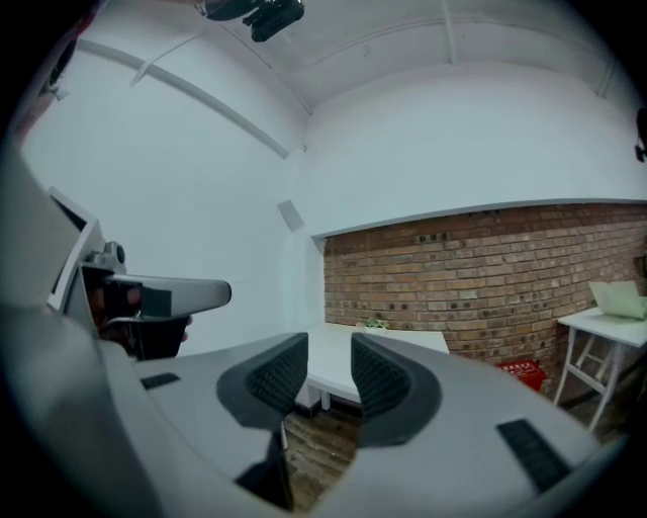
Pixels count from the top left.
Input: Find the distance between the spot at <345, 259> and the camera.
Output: The depth is 111.8 centimetres.
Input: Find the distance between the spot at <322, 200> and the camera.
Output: The depth is 110.6 centimetres.
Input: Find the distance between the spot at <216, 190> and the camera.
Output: The depth is 71.9 centimetres.
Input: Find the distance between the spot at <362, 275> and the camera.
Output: The depth is 102.6 centimetres.
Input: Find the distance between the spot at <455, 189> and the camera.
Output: The depth is 63.5 centimetres.
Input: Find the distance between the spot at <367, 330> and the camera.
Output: The depth is 82.0 centimetres.
